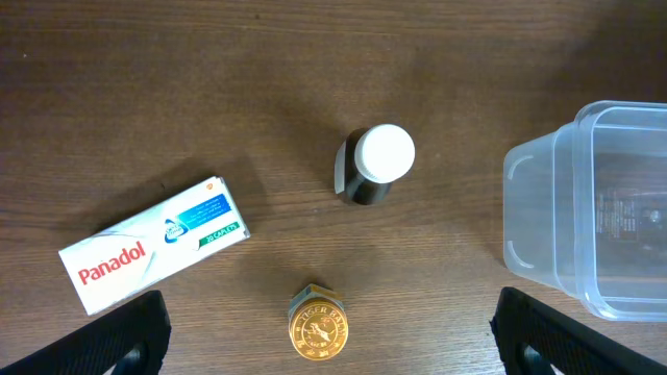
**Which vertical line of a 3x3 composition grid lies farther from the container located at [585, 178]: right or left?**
left

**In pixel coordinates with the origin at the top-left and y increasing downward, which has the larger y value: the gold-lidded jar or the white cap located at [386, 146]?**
the gold-lidded jar

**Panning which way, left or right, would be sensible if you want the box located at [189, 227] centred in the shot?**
left

